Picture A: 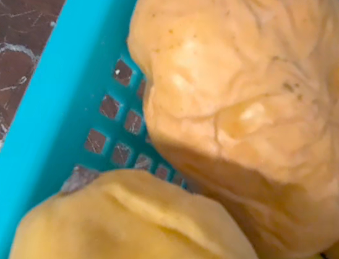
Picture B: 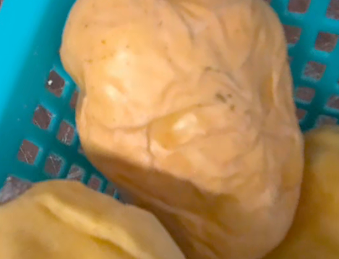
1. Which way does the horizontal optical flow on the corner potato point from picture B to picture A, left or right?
right
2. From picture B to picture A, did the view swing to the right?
no
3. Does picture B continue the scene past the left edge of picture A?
no
